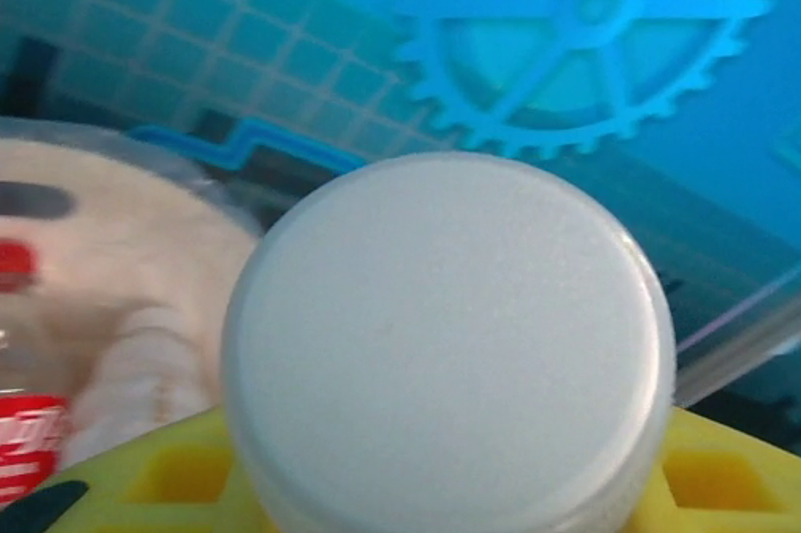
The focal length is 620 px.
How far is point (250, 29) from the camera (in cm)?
38.0
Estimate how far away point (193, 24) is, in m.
0.370
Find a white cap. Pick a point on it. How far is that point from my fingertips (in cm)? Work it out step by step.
Where the fingertips would meet: pixel (449, 421), depth ≈ 9.3 cm
White cap: pixel (450, 337), depth ≈ 5.7 cm
Forward = object depth − fingertip depth = 5.7 − 9.3 = -3.6 cm
Right of the fingertips ≈ 0.0 cm
Down from the fingertips ≈ -2.1 cm
Total distance = √(forward² + right² + down²) = √((-3.6)² + 0.0² + (-2.1)²) = 4.2 cm
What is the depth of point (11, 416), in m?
0.279
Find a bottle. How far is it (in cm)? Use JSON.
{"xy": [0, 370], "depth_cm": 30.4}
